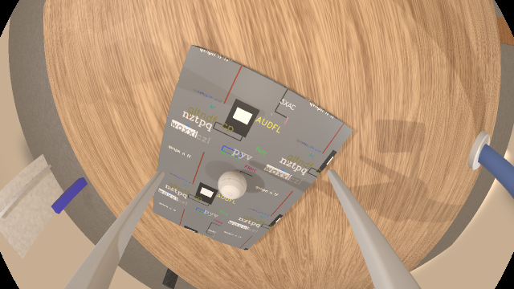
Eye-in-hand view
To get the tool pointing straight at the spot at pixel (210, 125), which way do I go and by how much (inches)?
Left by 1.3 inches / up by 0.3 inches
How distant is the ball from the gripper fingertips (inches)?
~2.1 inches
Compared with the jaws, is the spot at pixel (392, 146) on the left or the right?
Right
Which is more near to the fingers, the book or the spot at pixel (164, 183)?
The book
